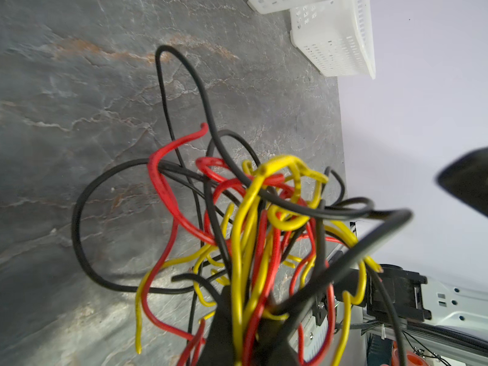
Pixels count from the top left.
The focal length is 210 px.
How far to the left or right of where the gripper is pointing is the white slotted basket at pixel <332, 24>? Roughly 14 cm right.
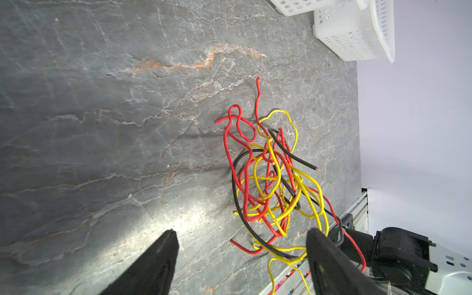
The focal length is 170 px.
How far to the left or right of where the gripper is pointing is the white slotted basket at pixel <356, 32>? Roughly 21 cm right.
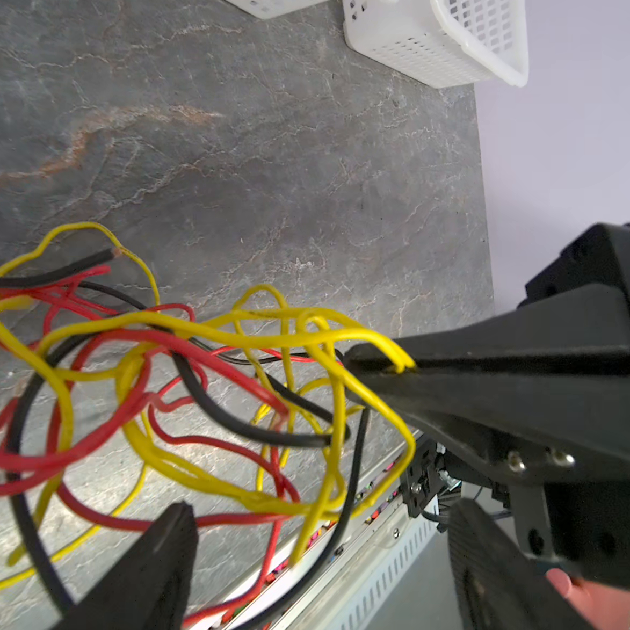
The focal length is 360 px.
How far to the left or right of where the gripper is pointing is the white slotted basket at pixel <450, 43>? Roughly 12 cm right.
